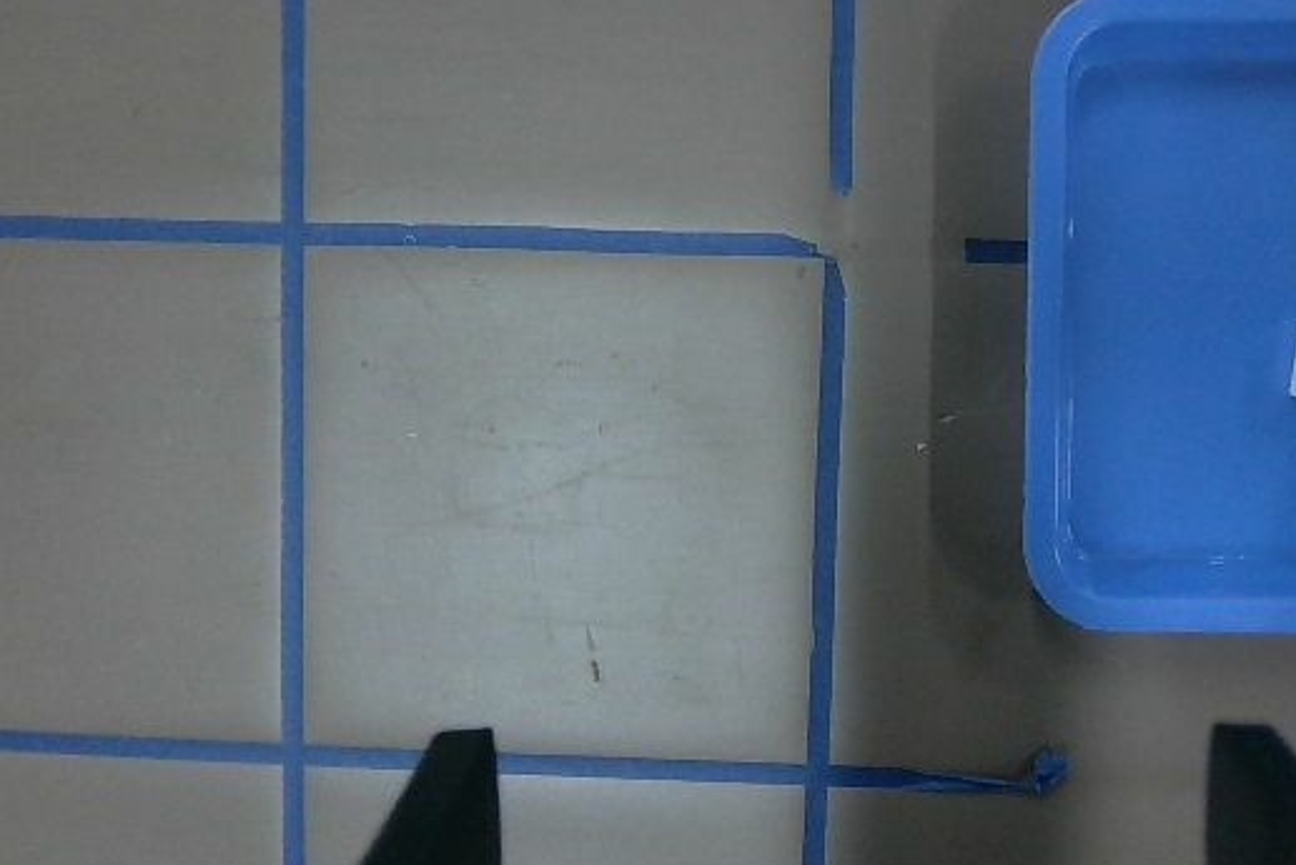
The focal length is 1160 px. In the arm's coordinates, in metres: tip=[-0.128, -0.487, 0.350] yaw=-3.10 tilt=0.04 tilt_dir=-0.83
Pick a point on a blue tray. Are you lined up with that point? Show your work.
Blue tray: at (1259, 161)
Going straight down, the gripper lands at: (820, 394)
Error right in the picture ≈ 0.189 m
Error up in the picture ≈ 0.099 m
Picture right, in the arm's axes = (cos(yaw), sin(yaw)) = (cos(-3.10), sin(-3.10)) = (-0.999, -0.042)
Picture up, in the arm's axes = (-sin(yaw), cos(yaw)) = (0.042, -0.999)
Move = error right × picture right + error up × picture up = 0.189 × (-0.999, -0.042) + 0.099 × (0.042, -0.999) = (-0.185, -0.107) m
Goal = tip + move = (-0.128, -0.487) + (-0.185, -0.107) = (-0.313, -0.594) m
Distance to move = √((-0.185)² + (-0.107)²) = 0.214 m
Lined up (within 0.02 m)? 0.214 ≥ 0.02, so no
